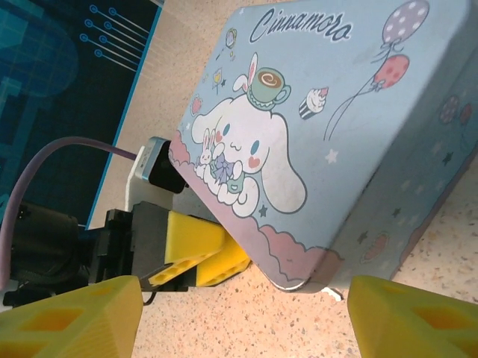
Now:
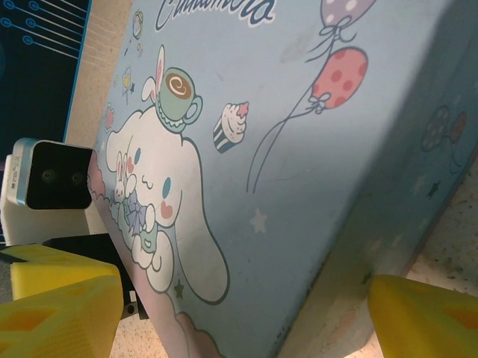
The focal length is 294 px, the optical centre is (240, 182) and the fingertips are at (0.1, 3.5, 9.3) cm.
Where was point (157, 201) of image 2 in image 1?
[245, 157]
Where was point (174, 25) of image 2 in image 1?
[267, 39]
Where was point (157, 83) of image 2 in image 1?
[249, 78]
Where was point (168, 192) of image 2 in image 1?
[256, 149]
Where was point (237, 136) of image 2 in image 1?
[318, 108]
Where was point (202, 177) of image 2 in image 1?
[287, 136]
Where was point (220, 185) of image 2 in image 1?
[303, 139]
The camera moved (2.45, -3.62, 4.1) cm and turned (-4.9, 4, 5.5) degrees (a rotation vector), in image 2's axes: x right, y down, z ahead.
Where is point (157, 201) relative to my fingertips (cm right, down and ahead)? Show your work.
In image 1: (245, 157)
Lens distortion: small
Corrected for the turn = (245, 157) rotated by (4.9, -4, -5.5) degrees = (221, 132)
Shift in y = 132 − 201 = -69 px
Pixels from centre = 132 − 182 = -50 px
Depth = (focal length × move down − pixels from centre × move ahead) ÷ shift = (294 × (-3.62) − (-50) × 4.1) ÷ (-69) = (-1064.28 − (-205)) ÷ (-69) = -859.28 ÷ (-69) = 12.5 cm
Right of the camera = (x − centre x) × depth ÷ focal length = (157 − 240) × 12.5 ÷ 294 = -3.5 cm
Down from the camera = (y − centre y) × depth ÷ focal length = (201 − 182) × 12.5 ÷ 294 = 0.8 cm
Offset = (right, down, depth) − fingertips = (-3.5, 0.8, 12.5) − (0.1, 3.5, 9.3) = (-3.6, -2.7, 3.2) cm
Would the fingertips close on that exact spot? no
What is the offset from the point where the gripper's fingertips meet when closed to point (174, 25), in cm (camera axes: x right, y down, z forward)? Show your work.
In image 1: (267, 39)
Lens distortion: small
Corrected for the turn = (267, 39) rotated by (4.9, -4, -5.5) degrees = (232, 6)
Shift in x = 232 − 174 = 58 px
Pixels from centre = 232 − 240 = -8 px
Depth = (focal length × move right − pixels from centre × move ahead) ÷ shift = (294 × 2.45 − (-8) × 4.1) ÷ 58 = (720.3 − (-32.8)) ÷ 58 = 753.1 ÷ 58 = 13.0 cm
Right of the camera = (x − centre x) × depth ÷ focal length = (174 − 240) × 13.0 ÷ 294 = -2.9 cm
Down from the camera = (y − centre y) × depth ÷ focal length = (25 − 182) × 13.0 ÷ 294 = -6.9 cm
Offset = (right, down, depth) − fingertips = (-2.9, -6.9, 13.0) − (0.1, 3.5, 9.3) = (-3.0, -10.4, 3.7) cm
Would the fingertips close on that exact spot? no
